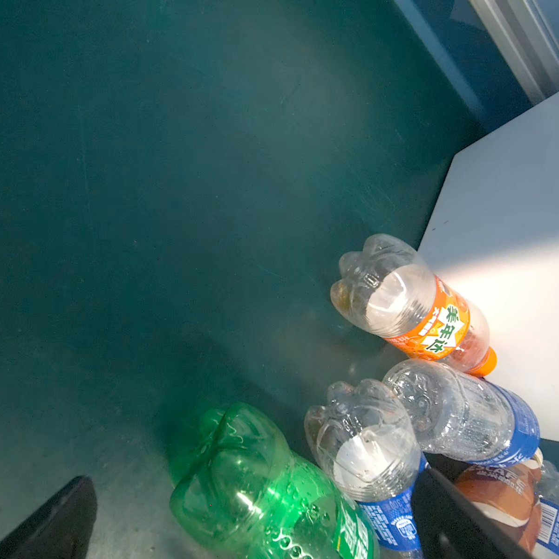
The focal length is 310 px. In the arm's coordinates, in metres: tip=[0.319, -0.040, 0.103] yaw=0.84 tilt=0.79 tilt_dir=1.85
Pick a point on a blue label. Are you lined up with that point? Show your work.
Blue label: at (391, 519)
Going straight down, the gripper lands at: (170, 422)
Error right in the picture: about 0.116 m
Error up in the picture: about -0.052 m
Picture right, in the arm's axes = (cos(yaw), sin(yaw)) = (cos(0.84), sin(0.84)) = (0.667, 0.745)
Picture up, in the arm's axes = (-sin(yaw), cos(yaw)) = (-0.745, 0.667)
Move = error right * picture right + error up * picture up = 0.116 * (0.667, 0.745) + (-0.052) * (-0.745, 0.667) = (0.116, 0.052) m
Target = tip + move = (0.319, -0.040) + (0.116, 0.052) = (0.435, 0.012) m
Length of the move = sqrt(0.116^2 + 0.052^2) = 0.127 m
Lined up (within 0.02 m)? 0.127 >= 0.02, so no
